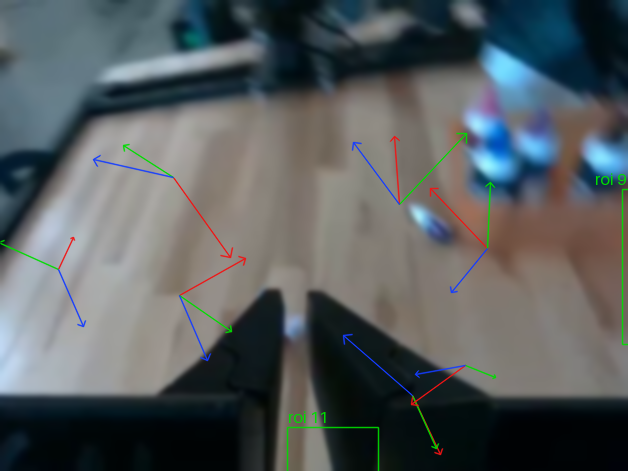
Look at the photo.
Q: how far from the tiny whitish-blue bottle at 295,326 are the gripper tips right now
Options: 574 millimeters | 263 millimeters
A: 263 millimeters
